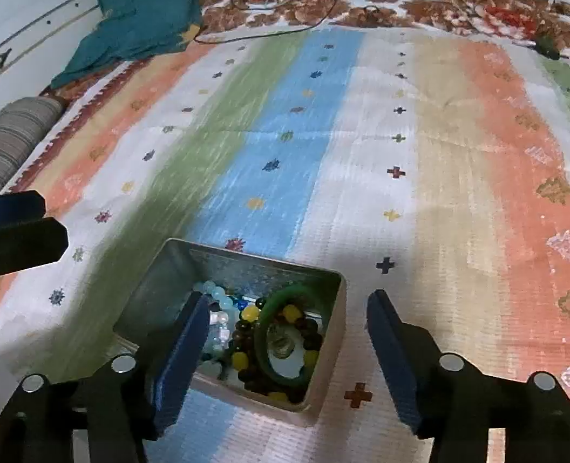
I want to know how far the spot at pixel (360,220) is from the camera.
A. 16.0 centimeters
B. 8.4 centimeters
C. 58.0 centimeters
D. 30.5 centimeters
D
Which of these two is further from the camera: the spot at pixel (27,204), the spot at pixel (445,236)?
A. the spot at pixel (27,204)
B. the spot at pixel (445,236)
B
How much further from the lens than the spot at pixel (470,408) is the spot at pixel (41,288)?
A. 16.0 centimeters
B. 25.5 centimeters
B
